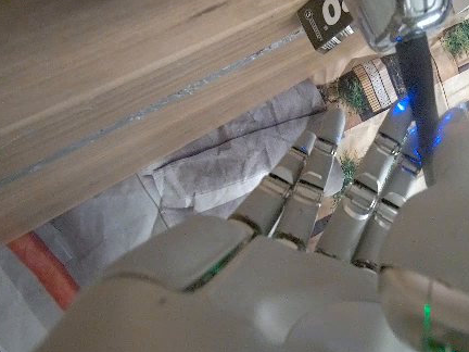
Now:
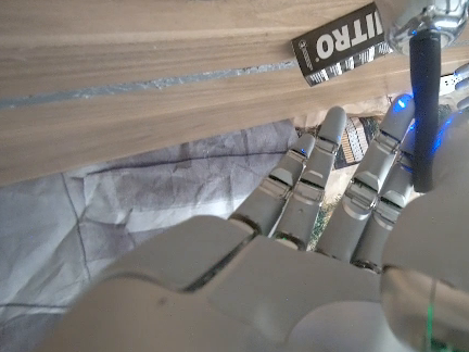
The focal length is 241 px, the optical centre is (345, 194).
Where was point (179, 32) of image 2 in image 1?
[195, 44]
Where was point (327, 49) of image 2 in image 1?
[334, 13]
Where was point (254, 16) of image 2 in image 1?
[257, 6]
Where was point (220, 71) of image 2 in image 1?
[237, 61]
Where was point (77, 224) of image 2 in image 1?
[159, 212]
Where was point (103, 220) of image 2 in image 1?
[176, 205]
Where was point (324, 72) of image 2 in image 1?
[334, 38]
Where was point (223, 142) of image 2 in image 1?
[253, 118]
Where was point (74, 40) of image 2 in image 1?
[119, 82]
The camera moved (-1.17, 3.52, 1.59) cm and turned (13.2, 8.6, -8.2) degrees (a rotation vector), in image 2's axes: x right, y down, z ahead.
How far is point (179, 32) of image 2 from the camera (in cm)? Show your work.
Same point in image 1: (195, 44)
Lens distortion: small, but non-square pixels can throw off triangulation
Depth ~ 21.5 cm
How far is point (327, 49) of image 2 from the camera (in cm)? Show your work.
Same point in image 1: (334, 13)
Lens distortion: small, but non-square pixels can throw off triangulation
Depth ~ 28.7 cm
